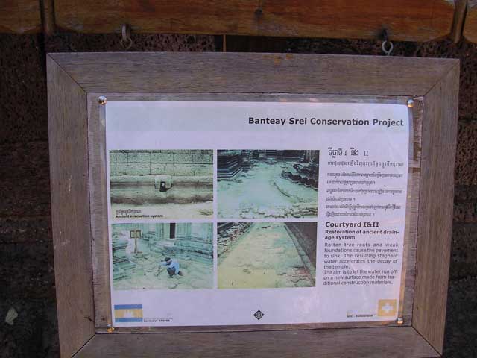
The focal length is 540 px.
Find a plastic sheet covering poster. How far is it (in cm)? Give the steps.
Location: (256, 212)
Edge pixels: (108, 215), (405, 206)
Apparent span = sqrt((405 - 108)^2 + (215 - 206)^2) = 297 px
True span ≈ 41.5 cm
Depth = focal length * true span / apparent span = 540 * 41.5 / 297 = 75.5 cm
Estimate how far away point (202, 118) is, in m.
0.737
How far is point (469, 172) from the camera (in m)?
0.950
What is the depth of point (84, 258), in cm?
75.1
